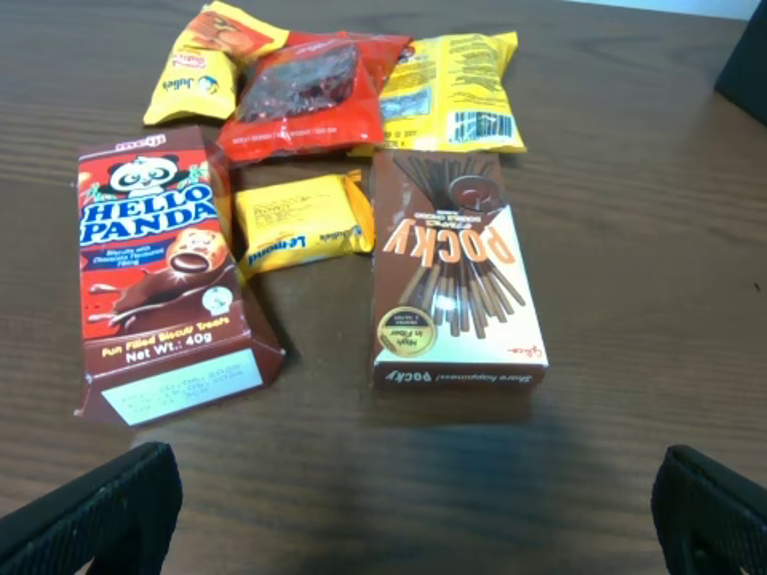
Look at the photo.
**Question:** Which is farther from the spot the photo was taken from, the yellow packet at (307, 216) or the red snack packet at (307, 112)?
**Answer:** The red snack packet.

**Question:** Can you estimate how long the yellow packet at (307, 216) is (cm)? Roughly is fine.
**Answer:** 7 cm.

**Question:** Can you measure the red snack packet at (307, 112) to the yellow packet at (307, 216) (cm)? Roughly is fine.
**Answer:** 8 cm.

